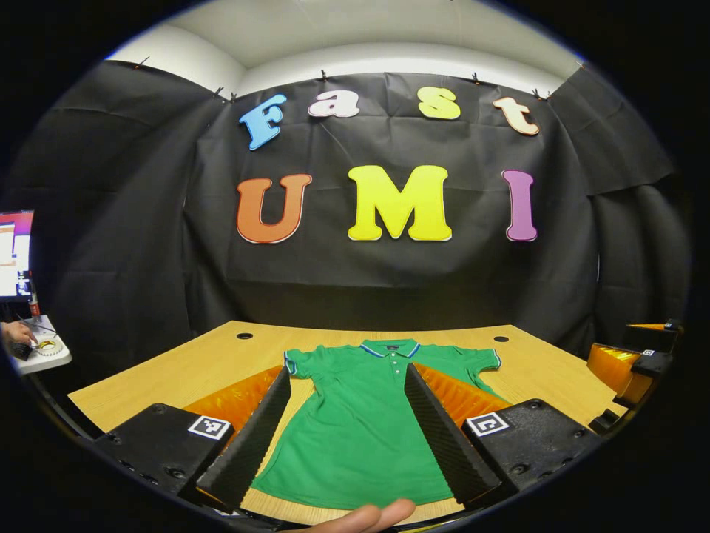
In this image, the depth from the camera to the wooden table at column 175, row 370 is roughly 0.353 metres.
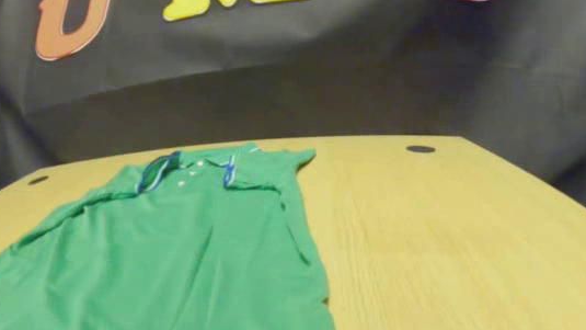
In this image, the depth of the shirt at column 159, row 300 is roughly 0.231 metres.
